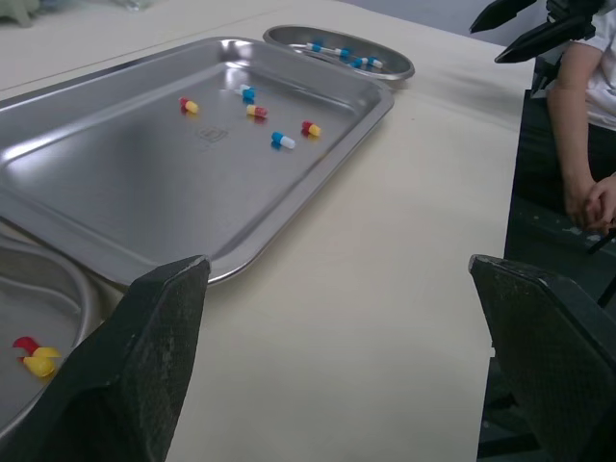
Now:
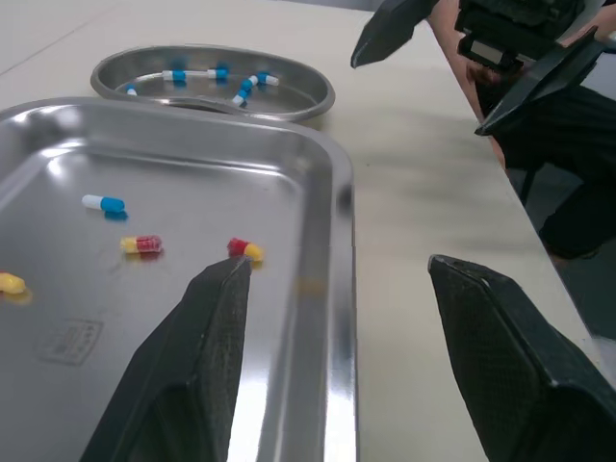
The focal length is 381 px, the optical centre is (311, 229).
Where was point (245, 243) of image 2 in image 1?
[311, 124]
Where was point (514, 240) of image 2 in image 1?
[488, 179]
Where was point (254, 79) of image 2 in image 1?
[365, 60]
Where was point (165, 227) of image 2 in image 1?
[273, 110]
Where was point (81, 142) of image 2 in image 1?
[247, 64]
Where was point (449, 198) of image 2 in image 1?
[457, 148]
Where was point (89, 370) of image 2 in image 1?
[215, 142]
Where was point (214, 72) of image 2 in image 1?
[339, 51]
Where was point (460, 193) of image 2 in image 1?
[468, 149]
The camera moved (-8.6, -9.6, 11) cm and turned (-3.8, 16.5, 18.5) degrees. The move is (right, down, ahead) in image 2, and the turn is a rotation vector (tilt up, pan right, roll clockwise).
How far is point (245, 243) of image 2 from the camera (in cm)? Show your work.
Match in image 1: (311, 124)
Lens distortion: small
Corrected for the turn = (311, 124) rotated by (3.8, -16.5, -18.5) degrees = (158, 114)
Shift in y = 114 - 243 = -129 px
Pixels from centre = 114 - 229 = -115 px
Depth = (focal length · move down - pixels from centre · move ahead) / shift = (381 · (-9.6) - (-115) · 11) / (-129) = (-3657.6 - (-1265)) / (-129) = -2392.6 / (-129) = 18.5 cm
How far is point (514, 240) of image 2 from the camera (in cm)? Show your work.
Match in image 1: (488, 179)
Lens distortion: small
Corrected for the turn = (488, 179) rotated by (3.8, -16.5, -18.5) degrees = (344, 125)
Shift in x = 344 - 514 = -170 px
Pixels from centre = 344 - 311 = 33 px
Depth = (focal length · move right - pixels from centre · move ahead) / shift = (381 · (-8.6) - 33 · 11) / (-170) = (-3276.6 - 363) / (-170) = -3639.6 / (-170) = 21.4 cm
